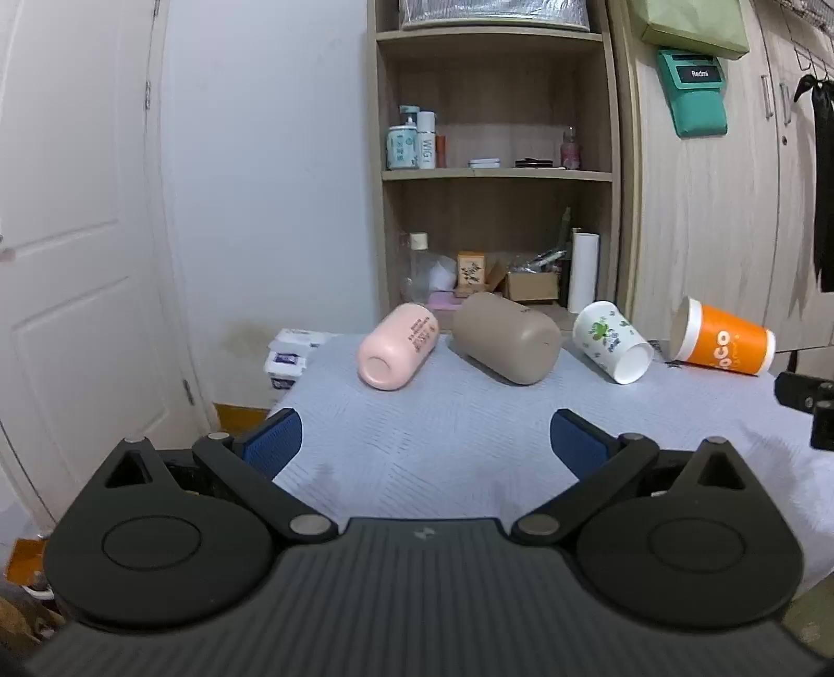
Operator: If a hook dragged the orange cup horizontally until it lined up with the picture's centre, would it move right or left?
Robot: left
Operator: Numbering them 1 and 2 from the left in this photo, which gets number 1, the tan bottle at 514,339 or the orange cup?
Robot: the tan bottle
